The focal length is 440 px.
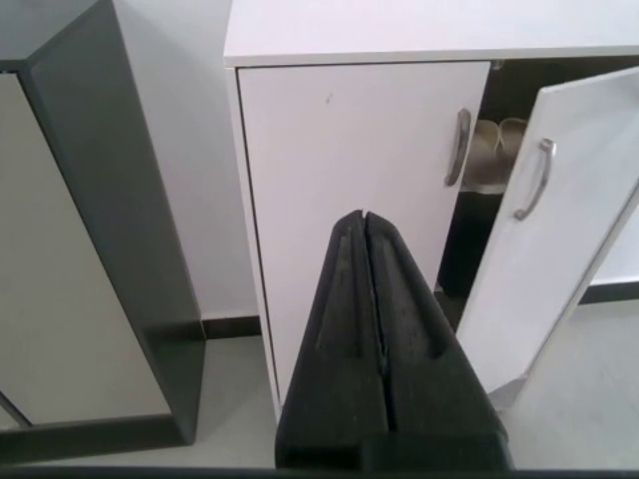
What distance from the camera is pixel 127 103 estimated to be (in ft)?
2.130

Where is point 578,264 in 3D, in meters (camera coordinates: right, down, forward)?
(0.453, 0.043, 0.742)

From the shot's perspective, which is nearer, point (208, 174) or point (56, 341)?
point (56, 341)

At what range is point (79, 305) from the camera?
0.598 metres

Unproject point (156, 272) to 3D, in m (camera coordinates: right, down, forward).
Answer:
(-0.278, 0.056, 0.745)

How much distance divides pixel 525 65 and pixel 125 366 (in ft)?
2.327

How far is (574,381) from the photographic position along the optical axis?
3.322 feet

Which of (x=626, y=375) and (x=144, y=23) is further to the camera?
(x=626, y=375)

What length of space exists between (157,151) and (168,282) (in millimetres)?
241

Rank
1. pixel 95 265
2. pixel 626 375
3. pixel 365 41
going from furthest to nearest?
pixel 626 375 → pixel 95 265 → pixel 365 41

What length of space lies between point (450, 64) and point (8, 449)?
1054mm

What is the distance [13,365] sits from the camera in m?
0.663

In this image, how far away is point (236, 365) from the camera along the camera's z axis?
103.5cm

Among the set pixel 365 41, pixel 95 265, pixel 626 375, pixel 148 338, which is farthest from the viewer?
pixel 626 375

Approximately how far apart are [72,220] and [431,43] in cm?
44.6

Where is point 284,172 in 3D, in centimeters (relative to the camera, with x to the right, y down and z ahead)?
(-4.0, -7.7, 49.8)

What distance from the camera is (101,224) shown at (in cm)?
54.1

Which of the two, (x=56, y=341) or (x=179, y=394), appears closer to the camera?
(x=56, y=341)

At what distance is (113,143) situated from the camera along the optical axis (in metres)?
0.589

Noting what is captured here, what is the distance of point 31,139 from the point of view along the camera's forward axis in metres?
0.443

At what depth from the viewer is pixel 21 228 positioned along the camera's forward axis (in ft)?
1.670

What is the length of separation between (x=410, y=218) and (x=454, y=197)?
0.061 metres

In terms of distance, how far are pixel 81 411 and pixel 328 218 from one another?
0.587 metres
